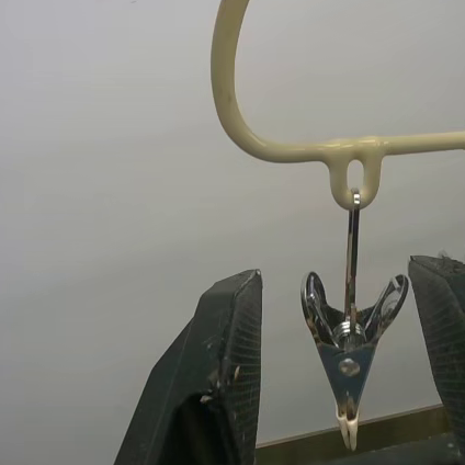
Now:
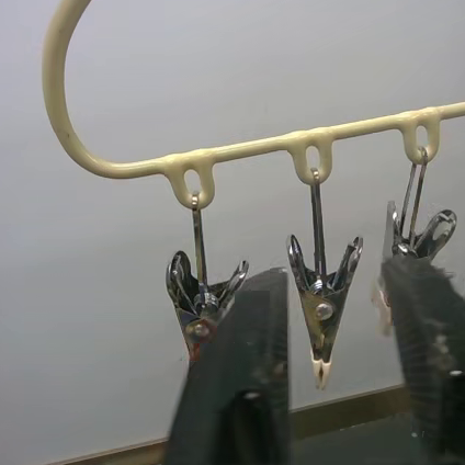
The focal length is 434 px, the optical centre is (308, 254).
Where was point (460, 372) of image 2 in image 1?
on the gripper
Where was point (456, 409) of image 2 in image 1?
on the gripper
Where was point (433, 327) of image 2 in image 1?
on the gripper
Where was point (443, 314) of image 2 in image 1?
on the gripper
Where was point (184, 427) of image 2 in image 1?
on the gripper
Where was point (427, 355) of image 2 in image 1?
on the gripper
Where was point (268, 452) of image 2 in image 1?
on the gripper
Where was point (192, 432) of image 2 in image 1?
on the gripper
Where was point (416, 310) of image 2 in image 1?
on the gripper
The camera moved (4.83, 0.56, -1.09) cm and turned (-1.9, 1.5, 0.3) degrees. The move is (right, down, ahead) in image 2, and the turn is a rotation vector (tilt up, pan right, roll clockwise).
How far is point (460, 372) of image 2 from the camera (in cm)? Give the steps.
Same point in image 1: it moves with the camera, so can't triangulate
Estimated depth ≈ 6.6 cm
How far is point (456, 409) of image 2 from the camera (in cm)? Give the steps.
Same point in image 1: it moves with the camera, so can't triangulate
Estimated depth ≈ 6.5 cm
